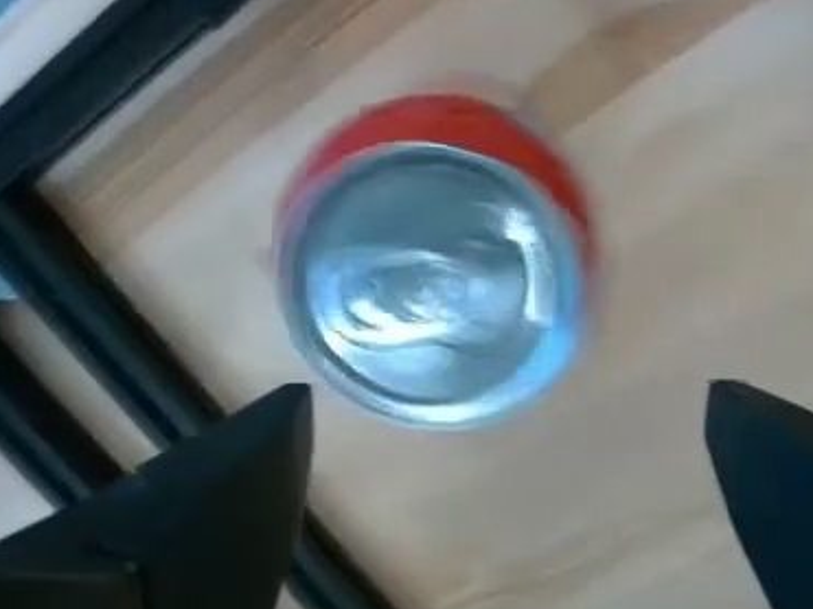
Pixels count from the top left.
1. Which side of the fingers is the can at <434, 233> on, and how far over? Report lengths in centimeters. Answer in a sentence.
The off-center distance of the can at <434, 233> from the gripper centerline is 1.3 centimeters to the left.
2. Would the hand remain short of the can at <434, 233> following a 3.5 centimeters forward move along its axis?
no
